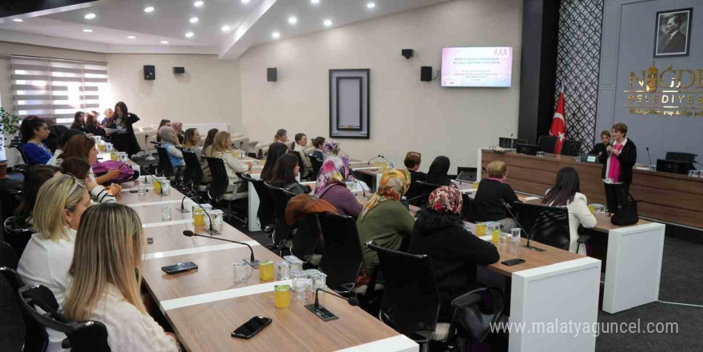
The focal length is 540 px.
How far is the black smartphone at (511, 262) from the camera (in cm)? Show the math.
Edges: (502, 264), (524, 259)
True size parallel to the image plane ≈ 13.2 cm
Apparent size = sqrt((524 - 502)^2 + (264 - 259)^2) = 23 px
Distance = focal length * true size / apparent size = 540 * 13.2 / 23 = 309.9 cm
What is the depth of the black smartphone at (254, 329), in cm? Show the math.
Edges: (236, 338), (267, 317)
True size parallel to the image plane ≈ 15.6 cm
Apparent size = sqrt((267 - 236)^2 + (338 - 317)^2) = 37 px
Distance = focal length * true size / apparent size = 540 * 15.6 / 37 = 227.7 cm
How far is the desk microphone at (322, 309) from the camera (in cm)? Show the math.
Edges: (314, 292), (357, 305)
True size parallel to the image plane ≈ 20.6 cm
Apparent size = sqrt((357 - 314)^2 + (305 - 292)^2) = 45 px
Distance = focal length * true size / apparent size = 540 * 20.6 / 45 = 247.2 cm
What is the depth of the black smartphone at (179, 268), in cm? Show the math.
Edges: (162, 271), (196, 264)
True size parallel to the image plane ≈ 19.7 cm
Apparent size = sqrt((196 - 162)^2 + (271 - 264)^2) = 35 px
Distance = focal length * true size / apparent size = 540 * 19.7 / 35 = 303.9 cm
